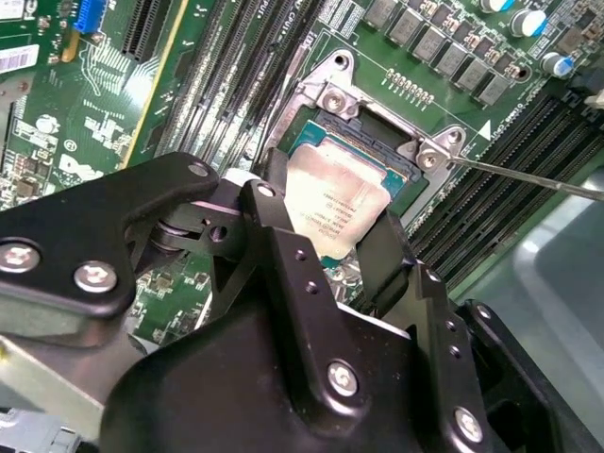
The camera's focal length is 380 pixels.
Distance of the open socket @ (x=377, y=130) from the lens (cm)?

15.4 cm

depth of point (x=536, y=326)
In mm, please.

157 mm

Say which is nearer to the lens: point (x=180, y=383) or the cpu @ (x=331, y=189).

point (x=180, y=383)

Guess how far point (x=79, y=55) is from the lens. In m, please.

0.142 m

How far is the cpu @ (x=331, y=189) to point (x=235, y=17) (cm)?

7.3 cm

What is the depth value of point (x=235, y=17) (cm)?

13.3 cm

